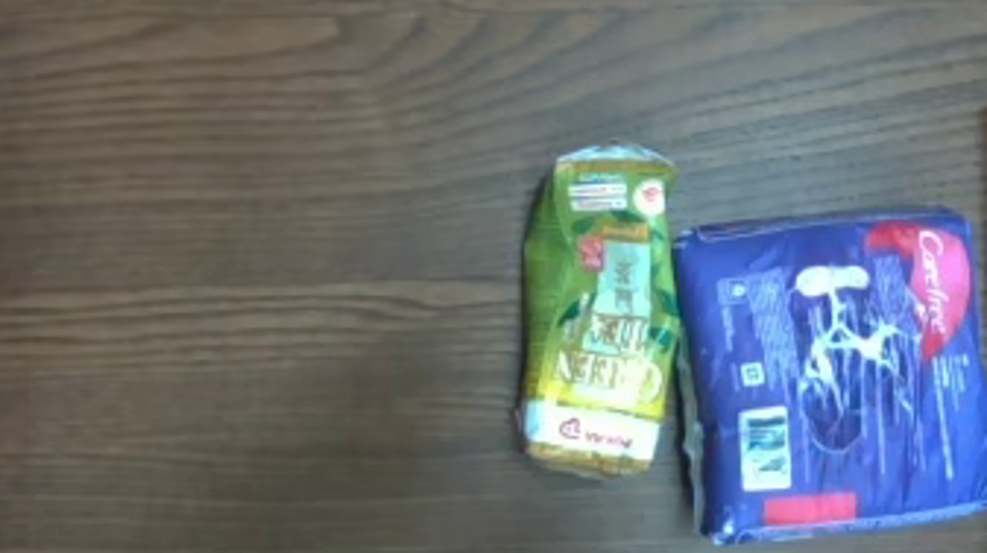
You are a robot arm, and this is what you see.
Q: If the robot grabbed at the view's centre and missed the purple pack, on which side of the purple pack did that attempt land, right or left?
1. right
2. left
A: 2
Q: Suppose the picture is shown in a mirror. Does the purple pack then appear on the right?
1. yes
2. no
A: 2
